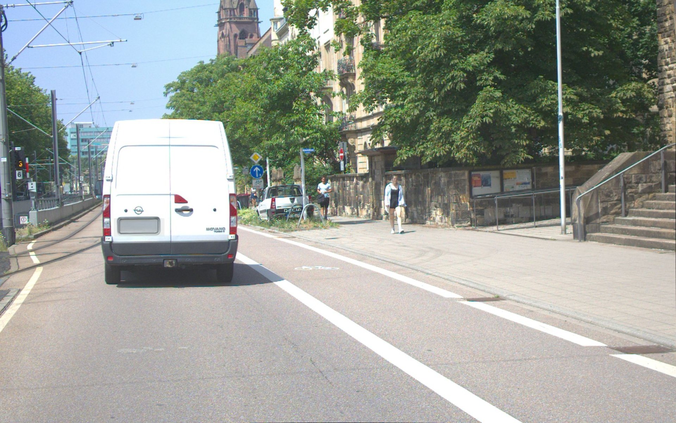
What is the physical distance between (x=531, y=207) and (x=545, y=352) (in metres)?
24.2

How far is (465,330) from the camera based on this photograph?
12.3 meters

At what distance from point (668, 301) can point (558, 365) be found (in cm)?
460

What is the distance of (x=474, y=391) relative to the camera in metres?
8.81

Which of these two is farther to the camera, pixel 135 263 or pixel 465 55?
pixel 465 55

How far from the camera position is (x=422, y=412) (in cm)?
812

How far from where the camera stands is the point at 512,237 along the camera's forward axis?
2681 centimetres

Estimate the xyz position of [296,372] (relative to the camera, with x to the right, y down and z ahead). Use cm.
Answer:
(-32, 133, 979)

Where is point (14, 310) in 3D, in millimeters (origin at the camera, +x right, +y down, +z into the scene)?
(-3828, 1216, 14364)

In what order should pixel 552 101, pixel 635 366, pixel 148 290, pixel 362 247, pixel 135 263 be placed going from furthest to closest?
pixel 552 101, pixel 362 247, pixel 135 263, pixel 148 290, pixel 635 366

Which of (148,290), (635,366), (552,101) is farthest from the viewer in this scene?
(552,101)

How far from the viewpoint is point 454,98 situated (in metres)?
33.8

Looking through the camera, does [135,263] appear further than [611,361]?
Yes

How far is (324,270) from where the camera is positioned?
19976 millimetres

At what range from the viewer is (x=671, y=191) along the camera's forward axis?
25.6 meters

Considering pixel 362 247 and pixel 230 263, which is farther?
pixel 362 247

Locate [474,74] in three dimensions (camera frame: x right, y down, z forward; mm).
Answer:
(3748, -3560, 32680)

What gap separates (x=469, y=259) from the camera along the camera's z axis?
2126 centimetres

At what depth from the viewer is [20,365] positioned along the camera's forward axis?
1011 centimetres

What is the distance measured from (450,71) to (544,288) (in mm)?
17911

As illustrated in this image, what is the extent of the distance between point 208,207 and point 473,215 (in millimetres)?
17752

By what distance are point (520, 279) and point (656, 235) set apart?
6.42m

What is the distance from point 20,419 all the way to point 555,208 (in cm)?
2820
